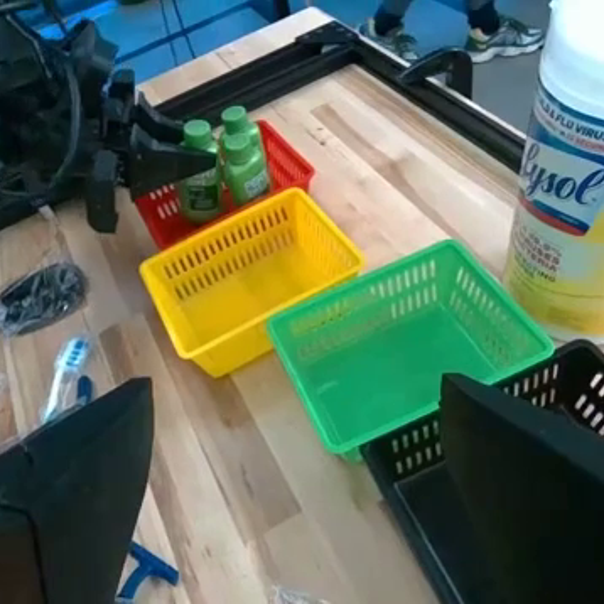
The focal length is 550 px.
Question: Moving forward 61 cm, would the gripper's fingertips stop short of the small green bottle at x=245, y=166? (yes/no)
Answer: no

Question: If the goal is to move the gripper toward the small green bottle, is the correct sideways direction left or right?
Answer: left

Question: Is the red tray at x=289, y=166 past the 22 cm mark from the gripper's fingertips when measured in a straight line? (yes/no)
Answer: yes

